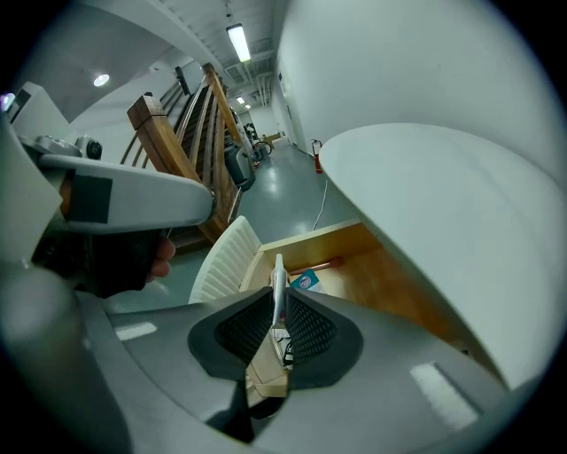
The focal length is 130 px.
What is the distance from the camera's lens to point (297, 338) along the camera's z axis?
0.274 ft

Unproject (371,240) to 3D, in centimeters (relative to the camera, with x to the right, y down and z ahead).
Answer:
(19.1, 3.6, 25.0)

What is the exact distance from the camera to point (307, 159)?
2.391m

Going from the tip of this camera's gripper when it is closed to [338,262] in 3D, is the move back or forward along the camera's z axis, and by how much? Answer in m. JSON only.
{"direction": "forward", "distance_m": 0.166}

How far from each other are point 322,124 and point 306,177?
72.6cm

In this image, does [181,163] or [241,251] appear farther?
[181,163]

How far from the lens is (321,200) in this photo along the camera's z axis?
1.365 metres

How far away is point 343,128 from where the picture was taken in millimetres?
947

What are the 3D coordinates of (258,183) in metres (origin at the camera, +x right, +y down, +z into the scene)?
(-0.388, -0.679, 2.221)

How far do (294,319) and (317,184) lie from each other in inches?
66.21

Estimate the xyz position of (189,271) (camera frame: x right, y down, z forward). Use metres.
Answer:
(-0.968, 0.508, 1.210)

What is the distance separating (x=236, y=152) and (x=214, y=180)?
77.8 centimetres

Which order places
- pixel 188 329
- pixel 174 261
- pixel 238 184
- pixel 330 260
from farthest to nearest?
pixel 238 184 → pixel 174 261 → pixel 330 260 → pixel 188 329

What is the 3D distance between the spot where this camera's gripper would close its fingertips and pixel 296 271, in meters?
0.190

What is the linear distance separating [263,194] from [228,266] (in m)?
1.770

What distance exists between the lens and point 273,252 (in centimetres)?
25.2

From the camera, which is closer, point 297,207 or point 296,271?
point 296,271

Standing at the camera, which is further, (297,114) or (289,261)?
(297,114)

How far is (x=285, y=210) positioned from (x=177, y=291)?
4.684 ft

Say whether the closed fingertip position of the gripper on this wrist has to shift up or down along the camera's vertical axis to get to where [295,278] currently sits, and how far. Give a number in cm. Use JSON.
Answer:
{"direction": "down", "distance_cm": 6.6}

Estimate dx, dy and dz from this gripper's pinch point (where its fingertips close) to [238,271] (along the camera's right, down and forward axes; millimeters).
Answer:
(-61, 24, 97)

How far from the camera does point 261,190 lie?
6.601 feet

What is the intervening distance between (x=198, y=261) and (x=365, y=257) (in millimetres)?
1498

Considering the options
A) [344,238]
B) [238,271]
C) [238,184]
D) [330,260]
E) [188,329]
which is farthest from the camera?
[238,184]

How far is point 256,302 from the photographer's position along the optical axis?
86 mm

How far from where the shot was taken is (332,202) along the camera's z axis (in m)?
1.276

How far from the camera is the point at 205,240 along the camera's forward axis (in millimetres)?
1241
